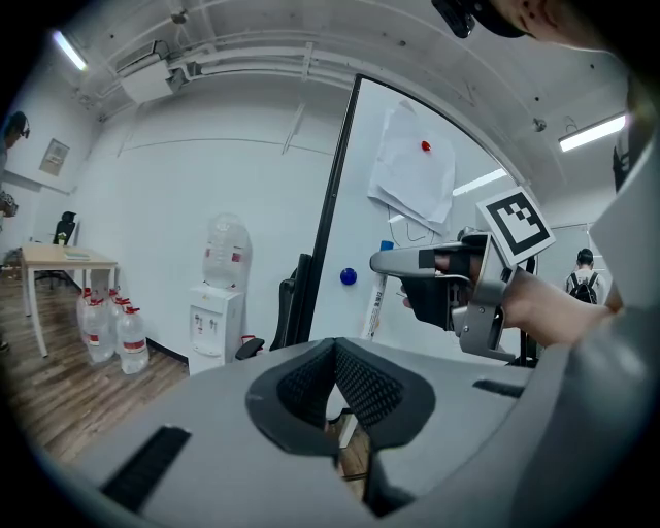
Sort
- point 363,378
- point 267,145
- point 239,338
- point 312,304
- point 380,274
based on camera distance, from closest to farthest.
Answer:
point 363,378 → point 380,274 → point 312,304 → point 239,338 → point 267,145

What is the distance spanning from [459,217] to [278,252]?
3.563 ft

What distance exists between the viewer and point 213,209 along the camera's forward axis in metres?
1.057

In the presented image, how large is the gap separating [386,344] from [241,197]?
4.441 ft

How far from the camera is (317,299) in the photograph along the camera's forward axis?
261mm

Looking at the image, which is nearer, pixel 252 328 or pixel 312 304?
pixel 312 304

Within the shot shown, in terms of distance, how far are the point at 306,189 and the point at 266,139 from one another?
0.660 metres

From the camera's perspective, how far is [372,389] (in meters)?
0.062

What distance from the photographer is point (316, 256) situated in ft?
0.854

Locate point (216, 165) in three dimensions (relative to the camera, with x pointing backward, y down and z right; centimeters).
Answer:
(-106.3, -87.1, -102.7)

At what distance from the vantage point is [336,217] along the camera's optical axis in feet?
0.880

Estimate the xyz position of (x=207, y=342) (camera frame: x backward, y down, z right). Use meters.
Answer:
(-0.790, 0.521, -0.805)

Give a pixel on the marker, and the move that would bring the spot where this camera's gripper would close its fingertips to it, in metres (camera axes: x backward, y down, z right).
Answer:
(376, 310), offset (-0.083, 0.009, 0.051)

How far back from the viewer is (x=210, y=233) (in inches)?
33.35

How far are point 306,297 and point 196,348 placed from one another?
1121mm

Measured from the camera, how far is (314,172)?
47.30 inches

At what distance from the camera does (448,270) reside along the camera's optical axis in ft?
0.428

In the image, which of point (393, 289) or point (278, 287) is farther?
point (278, 287)
